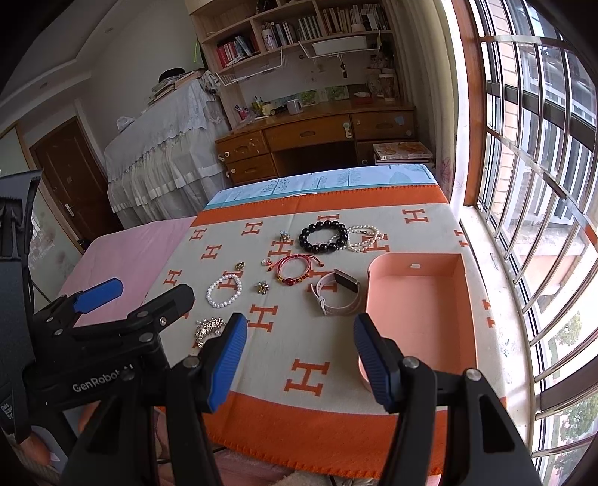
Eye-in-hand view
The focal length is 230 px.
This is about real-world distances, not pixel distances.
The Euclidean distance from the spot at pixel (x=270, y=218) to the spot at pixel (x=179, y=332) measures 12.4 inches.
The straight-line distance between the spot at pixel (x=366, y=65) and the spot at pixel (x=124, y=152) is 84.9 inches.
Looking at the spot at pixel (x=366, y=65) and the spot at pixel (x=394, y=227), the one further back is the spot at pixel (x=366, y=65).
